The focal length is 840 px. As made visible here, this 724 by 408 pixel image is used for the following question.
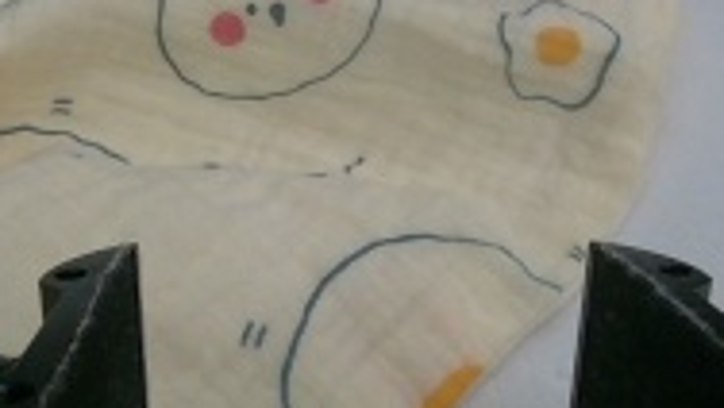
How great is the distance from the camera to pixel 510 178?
0.194 m

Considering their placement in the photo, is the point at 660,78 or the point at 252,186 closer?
the point at 252,186

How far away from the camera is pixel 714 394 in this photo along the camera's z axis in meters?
0.078

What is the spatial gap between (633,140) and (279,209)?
0.086 metres

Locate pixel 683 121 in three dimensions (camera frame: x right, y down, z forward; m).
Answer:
(0.076, -0.019, 0.210)

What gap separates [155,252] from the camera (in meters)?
0.166

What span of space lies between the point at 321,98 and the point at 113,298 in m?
0.120

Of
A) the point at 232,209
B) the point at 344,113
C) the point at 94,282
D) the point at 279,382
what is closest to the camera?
the point at 94,282

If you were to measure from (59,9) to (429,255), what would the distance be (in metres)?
0.105

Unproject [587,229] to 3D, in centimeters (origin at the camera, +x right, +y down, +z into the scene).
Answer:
(4.8, 0.6, 18.6)

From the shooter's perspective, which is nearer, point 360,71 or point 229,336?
point 229,336

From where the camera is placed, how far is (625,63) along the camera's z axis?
0.210 m

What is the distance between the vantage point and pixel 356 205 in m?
0.181

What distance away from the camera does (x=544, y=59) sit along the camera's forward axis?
8.14 inches

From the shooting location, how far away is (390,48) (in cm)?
20.6

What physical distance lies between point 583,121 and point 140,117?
0.342 feet

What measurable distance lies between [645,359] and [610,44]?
0.447 ft

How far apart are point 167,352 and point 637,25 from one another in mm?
144

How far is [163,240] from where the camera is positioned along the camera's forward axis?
0.169 meters

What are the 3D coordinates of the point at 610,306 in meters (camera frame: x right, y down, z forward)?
(0.028, 0.012, 0.097)

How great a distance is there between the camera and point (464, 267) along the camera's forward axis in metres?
0.173

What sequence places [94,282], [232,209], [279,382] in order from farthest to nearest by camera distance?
1. [232,209]
2. [279,382]
3. [94,282]
